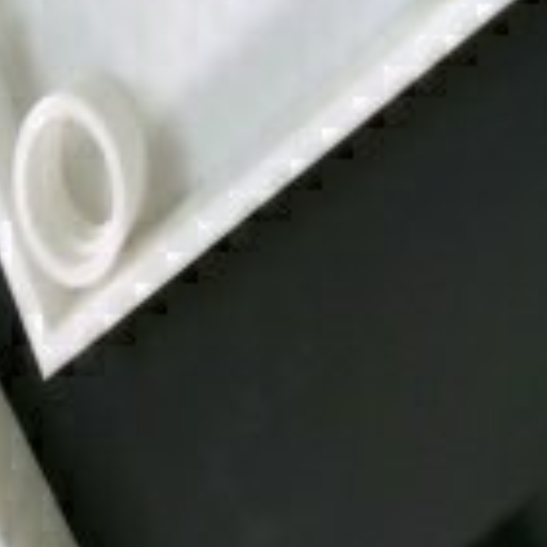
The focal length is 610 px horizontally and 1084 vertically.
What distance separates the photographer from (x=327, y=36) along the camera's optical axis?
19.1 centimetres

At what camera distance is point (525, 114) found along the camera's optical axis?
0.195 metres

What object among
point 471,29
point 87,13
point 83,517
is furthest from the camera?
point 83,517

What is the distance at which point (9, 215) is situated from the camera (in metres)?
0.181

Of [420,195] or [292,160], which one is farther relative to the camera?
[420,195]

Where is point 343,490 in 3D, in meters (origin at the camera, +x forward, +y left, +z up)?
(0.222, -0.025, -0.045)

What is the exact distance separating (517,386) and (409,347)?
3.8 cm

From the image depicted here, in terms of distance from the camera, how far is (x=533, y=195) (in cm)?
20.0

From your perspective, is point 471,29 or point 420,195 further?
point 420,195

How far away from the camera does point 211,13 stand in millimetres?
192

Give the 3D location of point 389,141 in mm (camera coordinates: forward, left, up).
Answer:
(198, -37, 24)

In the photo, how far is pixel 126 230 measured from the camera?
7.27 inches

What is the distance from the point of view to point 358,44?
192mm

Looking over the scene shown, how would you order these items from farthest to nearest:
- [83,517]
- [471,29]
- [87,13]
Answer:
[83,517] > [87,13] > [471,29]

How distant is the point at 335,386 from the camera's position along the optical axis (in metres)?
0.215

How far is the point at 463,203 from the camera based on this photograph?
0.201 meters

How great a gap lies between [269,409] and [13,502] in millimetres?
90

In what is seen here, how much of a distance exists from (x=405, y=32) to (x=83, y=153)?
102 mm

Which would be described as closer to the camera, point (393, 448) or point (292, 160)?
point (292, 160)

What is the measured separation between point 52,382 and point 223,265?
0.220ft

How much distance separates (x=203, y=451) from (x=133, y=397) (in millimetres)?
27

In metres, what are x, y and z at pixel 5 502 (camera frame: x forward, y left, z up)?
(0.208, 0.091, -0.044)

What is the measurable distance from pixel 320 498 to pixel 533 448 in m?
0.076
